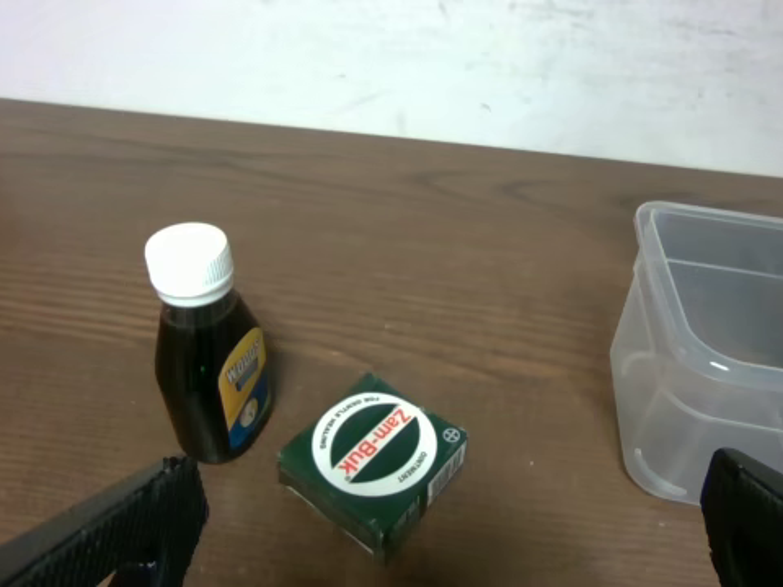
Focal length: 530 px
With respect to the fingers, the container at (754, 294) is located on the right.
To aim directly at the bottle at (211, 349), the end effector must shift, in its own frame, down.
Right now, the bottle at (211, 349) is 152 mm from the gripper tips.
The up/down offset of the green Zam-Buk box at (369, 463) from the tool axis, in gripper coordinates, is 95 mm down.
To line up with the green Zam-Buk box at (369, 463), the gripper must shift left.
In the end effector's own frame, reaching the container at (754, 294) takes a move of 187 mm right, 66 mm down and 213 mm forward.
